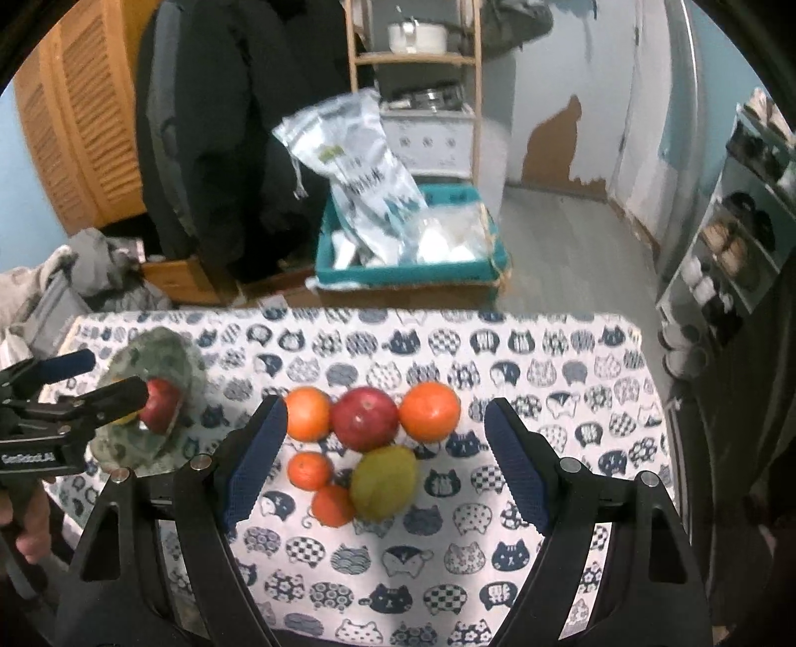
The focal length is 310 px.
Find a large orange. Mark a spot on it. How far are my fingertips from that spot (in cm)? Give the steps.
Where the fingertips would meet: pixel (387, 406), depth: about 12.9 cm
Large orange: pixel (429, 412), depth: about 29.5 cm
Forward = object depth - fingertip depth = 29.5 - 12.9 = 16.6 cm
Right of the fingertips: about 4.3 cm
Down from the fingertips: about 5.3 cm
Distance = sqrt(forward^2 + right^2 + down^2) = sqrt(16.6^2 + 4.3^2 + 5.3^2) = 17.9 cm
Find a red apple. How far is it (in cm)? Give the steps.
Position in the image: (366, 414)
Edges: (333, 429), (397, 407)
Apparent span = sqrt((397 - 333)^2 + (429 - 407)^2) = 68 px
Real span: about 6.9 cm
Distance = focal length * real span / apparent span = 310 * 6.9 / 68 = 31.5 cm
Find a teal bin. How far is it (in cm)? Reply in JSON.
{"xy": [487, 270], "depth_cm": 52.8}
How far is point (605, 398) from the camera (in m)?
0.311
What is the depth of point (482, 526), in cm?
25.5
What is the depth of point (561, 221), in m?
1.236
